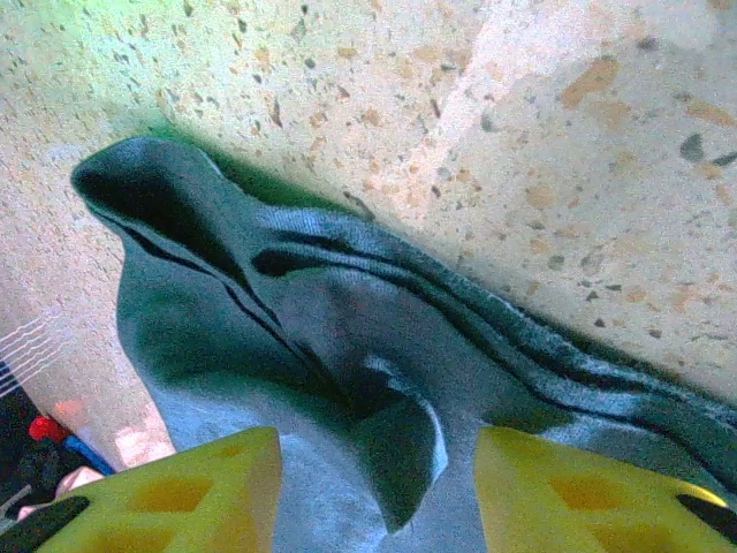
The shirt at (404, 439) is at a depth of 9.8 centimetres.
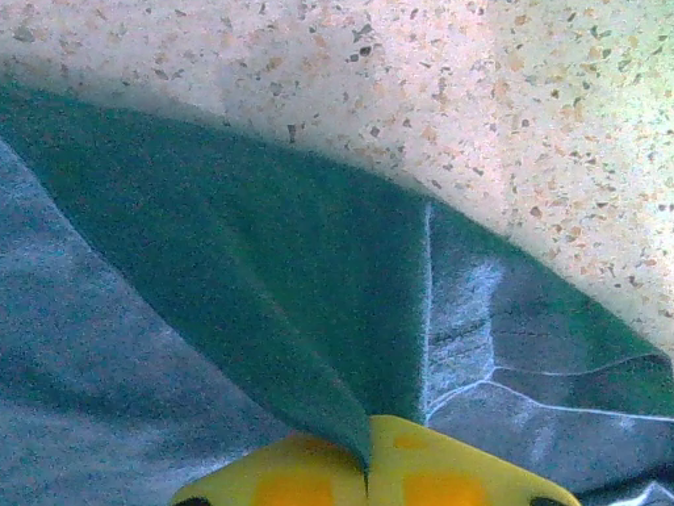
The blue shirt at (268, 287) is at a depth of 12.8 centimetres.
